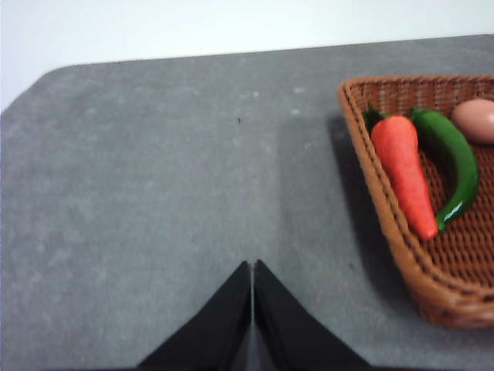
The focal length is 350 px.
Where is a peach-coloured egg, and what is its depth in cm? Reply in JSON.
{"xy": [472, 116], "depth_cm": 35.4}
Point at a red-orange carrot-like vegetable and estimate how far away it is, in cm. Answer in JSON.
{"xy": [394, 135], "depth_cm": 32.2}
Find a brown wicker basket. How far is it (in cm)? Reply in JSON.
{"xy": [458, 287], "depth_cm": 18.6}
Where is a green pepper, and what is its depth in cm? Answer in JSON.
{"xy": [443, 142], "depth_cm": 32.8}
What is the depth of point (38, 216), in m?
0.33
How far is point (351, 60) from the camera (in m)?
0.62
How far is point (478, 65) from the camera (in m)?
0.57
